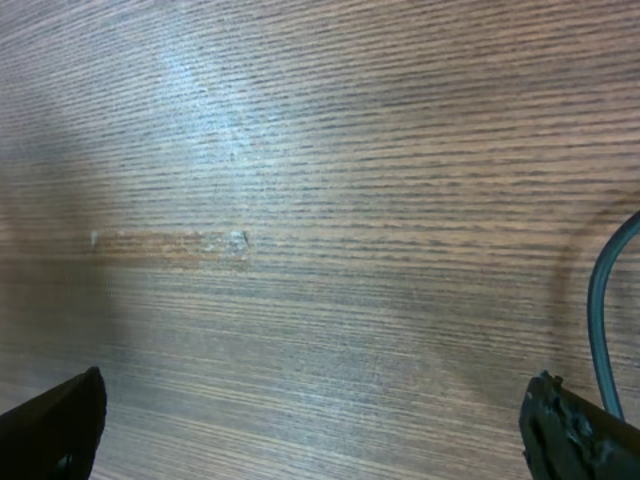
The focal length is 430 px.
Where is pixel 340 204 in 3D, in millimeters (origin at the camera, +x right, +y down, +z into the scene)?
(7, -12, 153)

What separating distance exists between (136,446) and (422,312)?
0.563 ft

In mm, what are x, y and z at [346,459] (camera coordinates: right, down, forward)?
(10, 88, 174)

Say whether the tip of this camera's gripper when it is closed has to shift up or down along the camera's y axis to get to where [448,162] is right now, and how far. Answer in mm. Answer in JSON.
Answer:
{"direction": "up", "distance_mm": 59}

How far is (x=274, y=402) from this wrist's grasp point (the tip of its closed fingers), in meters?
0.095

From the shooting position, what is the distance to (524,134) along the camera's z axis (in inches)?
4.97

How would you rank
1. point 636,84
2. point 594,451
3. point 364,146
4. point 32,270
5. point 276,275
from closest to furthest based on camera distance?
point 594,451, point 636,84, point 364,146, point 276,275, point 32,270

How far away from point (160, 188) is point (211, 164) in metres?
0.029

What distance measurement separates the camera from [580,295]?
0.423 feet

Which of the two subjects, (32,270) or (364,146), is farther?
(32,270)

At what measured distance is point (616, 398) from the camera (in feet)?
0.412

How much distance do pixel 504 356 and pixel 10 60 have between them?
0.250 metres

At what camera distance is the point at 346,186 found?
0.494 ft

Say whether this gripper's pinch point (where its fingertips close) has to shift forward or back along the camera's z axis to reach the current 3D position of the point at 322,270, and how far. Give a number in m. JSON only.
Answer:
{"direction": "forward", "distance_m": 0.066}

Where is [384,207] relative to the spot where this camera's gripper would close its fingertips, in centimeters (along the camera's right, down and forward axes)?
(2.3, -4.6, 5.2)

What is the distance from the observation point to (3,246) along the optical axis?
0.767 feet

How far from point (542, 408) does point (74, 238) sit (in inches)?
8.23

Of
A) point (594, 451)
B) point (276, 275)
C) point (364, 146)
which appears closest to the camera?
point (594, 451)

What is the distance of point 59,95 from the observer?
0.195 m

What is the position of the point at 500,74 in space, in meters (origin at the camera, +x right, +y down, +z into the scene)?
(0.052, -0.048, 0.125)

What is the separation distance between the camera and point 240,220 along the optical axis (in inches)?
6.70

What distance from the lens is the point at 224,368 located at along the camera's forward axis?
0.620 feet

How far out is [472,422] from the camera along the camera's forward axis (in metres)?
0.150

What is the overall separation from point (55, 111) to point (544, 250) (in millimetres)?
212

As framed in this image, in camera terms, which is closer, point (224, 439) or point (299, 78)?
point (299, 78)

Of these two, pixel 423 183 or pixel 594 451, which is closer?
pixel 594 451

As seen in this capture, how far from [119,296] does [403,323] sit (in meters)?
0.136
